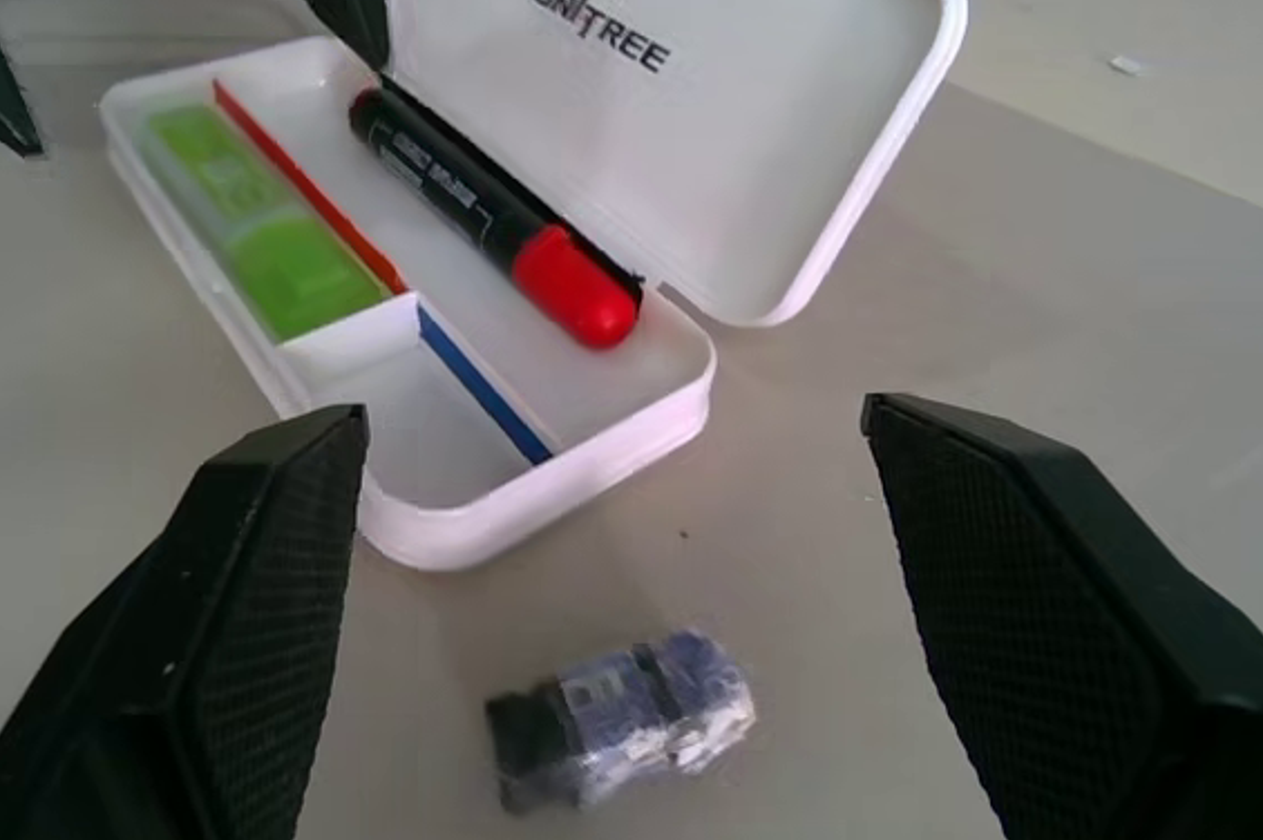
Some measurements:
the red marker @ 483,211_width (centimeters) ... 1.7
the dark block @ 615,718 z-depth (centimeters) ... 14.1
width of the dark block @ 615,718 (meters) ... 0.020
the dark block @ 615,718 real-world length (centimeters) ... 4.3
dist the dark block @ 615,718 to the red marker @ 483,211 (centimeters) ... 13.8
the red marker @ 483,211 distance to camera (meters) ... 0.235
